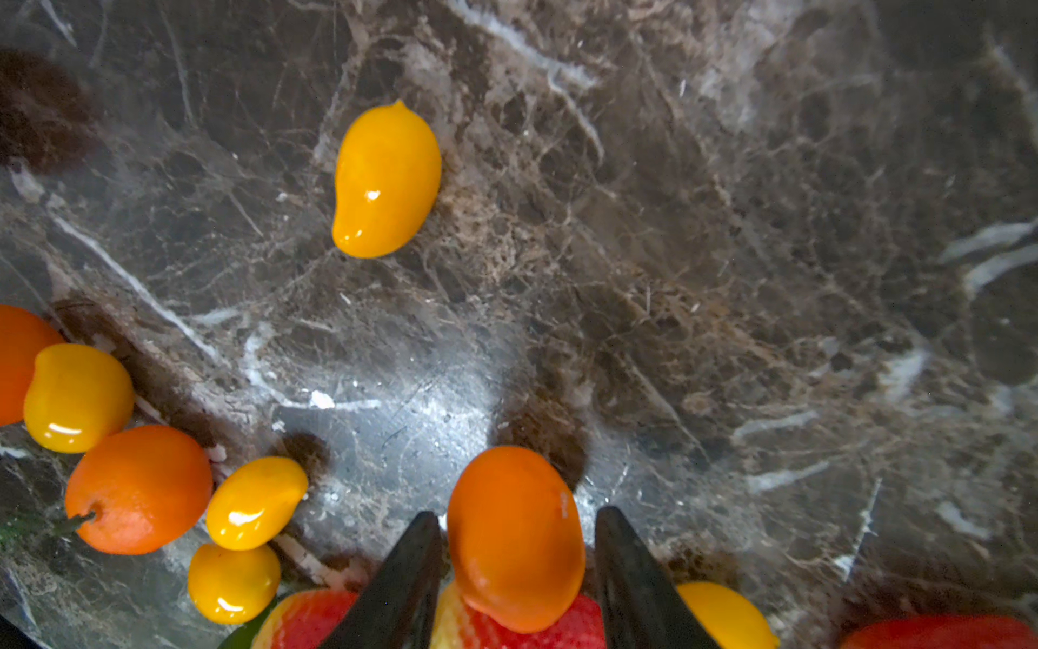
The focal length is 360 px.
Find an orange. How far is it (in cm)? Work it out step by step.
Pixel: (142, 478)
Endpoints: (109, 436), (168, 542)
Size in pixels = sqrt((168 - 109)^2 + (542 - 436)^2) = 121 px
Physical size ≈ 4.2 cm
Distance = focal length * physical size / size in pixels = 360 * 4.2 / 121 = 12.5 cm
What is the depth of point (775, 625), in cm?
12.1
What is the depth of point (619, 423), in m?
0.117
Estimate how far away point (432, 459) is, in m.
0.132
